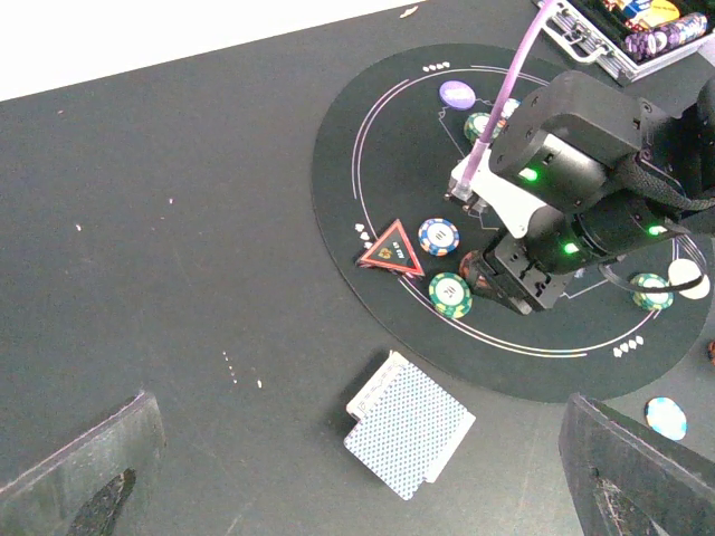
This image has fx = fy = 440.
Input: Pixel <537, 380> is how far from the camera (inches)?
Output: 16.3
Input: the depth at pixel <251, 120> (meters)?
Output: 0.493
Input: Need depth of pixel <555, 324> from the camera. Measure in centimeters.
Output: 44.2
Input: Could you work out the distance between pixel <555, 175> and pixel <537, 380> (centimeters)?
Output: 23.4
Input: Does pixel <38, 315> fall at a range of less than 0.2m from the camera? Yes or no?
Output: No
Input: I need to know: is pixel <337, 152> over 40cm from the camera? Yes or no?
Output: Yes
